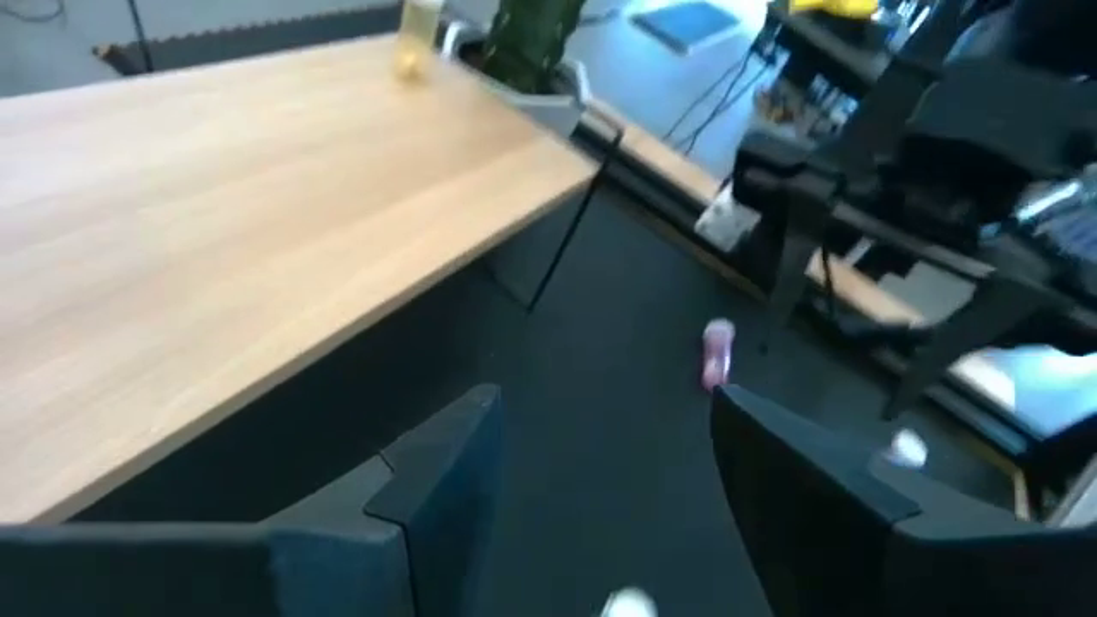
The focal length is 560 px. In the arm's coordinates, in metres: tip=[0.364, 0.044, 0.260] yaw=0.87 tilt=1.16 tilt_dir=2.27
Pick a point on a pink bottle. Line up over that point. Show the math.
Pink bottle: at (717, 336)
Where the gripper would land: (457, 595)
Gap right in the image: about 0.243 m
Gap up in the image: about 0.292 m
Image right, in the arm's axes = (cos(yaw), sin(yaw)) = (cos(0.87), sin(0.87)) = (0.645, 0.764)
Image up, in the arm's axes = (-sin(yaw), cos(yaw)) = (-0.764, 0.645)
Move = gap right * image right + gap up * image up = 0.243 * (0.645, 0.764) + 0.292 * (-0.764, 0.645) = (-0.066, 0.374) m
Goal = tip + move = (0.364, 0.044) + (-0.066, 0.374) = (0.298, 0.418) m
Distance to move = sqrt((-0.066)^2 + 0.374^2) = 0.380 m
Already lined up (within 0.02 m)? 0.380 >= 0.02, so no
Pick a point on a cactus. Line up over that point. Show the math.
Cactus: at (516, 69)
Where the gripper would land: (457, 595)
Gap right in the image: about -0.006 m, ignoring height (the point only appears right of the landing spot because of the viewpoint)
Gap up in the image: about 0.404 m
Image right, in the arm's axes = (cos(yaw), sin(yaw)) = (cos(0.87), sin(0.87)) = (0.645, 0.764)
Image up, in the arm's axes = (-sin(yaw), cos(yaw)) = (-0.764, 0.645)
Move = gap right * image right + gap up * image up = -0.006 * (0.645, 0.764) + 0.404 * (-0.764, 0.645) = (-0.313, 0.256) m
Goal = tip + move = (0.364, 0.044) + (-0.313, 0.256) = (0.051, 0.300) m
Distance to move = sqrt((-0.313)^2 + 0.256^2) = 0.404 m
Already lined up (within 0.02 m)? 0.404 >= 0.02, so no
